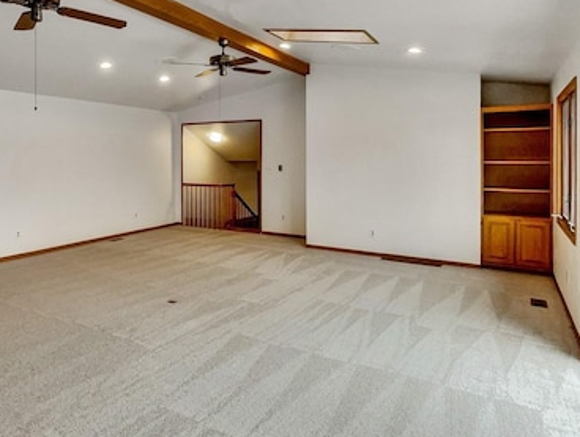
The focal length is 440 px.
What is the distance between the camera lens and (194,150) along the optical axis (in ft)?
32.9

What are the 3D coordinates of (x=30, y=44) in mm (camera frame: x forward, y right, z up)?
(4361, -2837, 1898)

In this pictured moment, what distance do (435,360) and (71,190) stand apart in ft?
19.8

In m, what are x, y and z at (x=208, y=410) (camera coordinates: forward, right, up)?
(2.55, -0.49, -1.12)

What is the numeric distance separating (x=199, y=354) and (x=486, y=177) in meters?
5.00

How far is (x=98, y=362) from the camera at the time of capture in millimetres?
3044

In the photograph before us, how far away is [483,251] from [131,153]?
6051 mm

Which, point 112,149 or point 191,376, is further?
point 112,149

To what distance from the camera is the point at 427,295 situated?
4.99m

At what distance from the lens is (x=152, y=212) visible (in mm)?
8737

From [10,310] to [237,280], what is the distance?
249cm

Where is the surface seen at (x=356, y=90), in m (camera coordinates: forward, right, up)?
(6.80, 0.94, 1.92)

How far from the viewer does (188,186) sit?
9.66 m

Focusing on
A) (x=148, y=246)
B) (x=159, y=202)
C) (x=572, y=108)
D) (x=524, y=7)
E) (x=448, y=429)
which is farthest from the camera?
(x=159, y=202)

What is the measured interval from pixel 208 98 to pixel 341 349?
20.7 feet

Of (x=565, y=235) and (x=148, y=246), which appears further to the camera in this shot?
(x=148, y=246)

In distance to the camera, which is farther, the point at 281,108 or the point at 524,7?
the point at 281,108

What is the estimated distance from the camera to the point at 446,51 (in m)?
4.97

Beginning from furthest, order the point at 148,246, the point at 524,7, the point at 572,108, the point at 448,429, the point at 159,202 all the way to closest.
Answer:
the point at 159,202 > the point at 148,246 > the point at 572,108 > the point at 524,7 > the point at 448,429

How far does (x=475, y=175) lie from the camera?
6324mm

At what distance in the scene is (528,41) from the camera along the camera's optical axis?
166 inches

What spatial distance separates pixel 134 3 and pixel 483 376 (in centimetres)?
382

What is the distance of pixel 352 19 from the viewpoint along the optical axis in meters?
4.00
